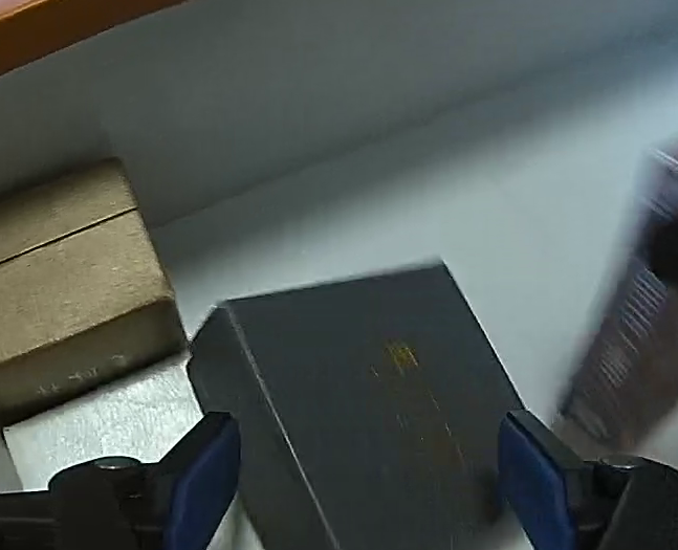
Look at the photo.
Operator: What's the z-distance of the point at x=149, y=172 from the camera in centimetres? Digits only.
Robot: 21.4
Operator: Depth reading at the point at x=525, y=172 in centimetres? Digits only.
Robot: 26.5
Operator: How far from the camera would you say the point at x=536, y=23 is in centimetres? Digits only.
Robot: 24.4
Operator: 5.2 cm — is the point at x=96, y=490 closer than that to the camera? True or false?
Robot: False.
